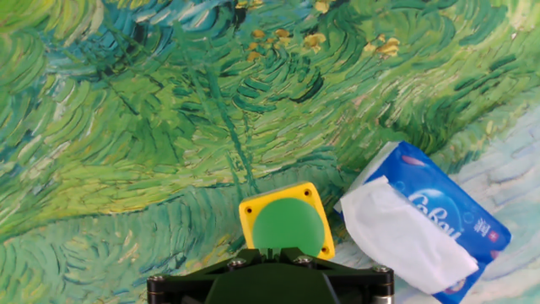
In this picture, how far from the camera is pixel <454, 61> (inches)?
approximately 15.7 inches
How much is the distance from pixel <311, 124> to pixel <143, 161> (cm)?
approximately 17.8 centimetres
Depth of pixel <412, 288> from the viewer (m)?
approximately 0.387 metres
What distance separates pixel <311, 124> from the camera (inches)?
approximately 15.6 inches
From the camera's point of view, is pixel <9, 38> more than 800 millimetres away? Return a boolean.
false
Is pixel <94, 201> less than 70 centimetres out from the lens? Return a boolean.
true
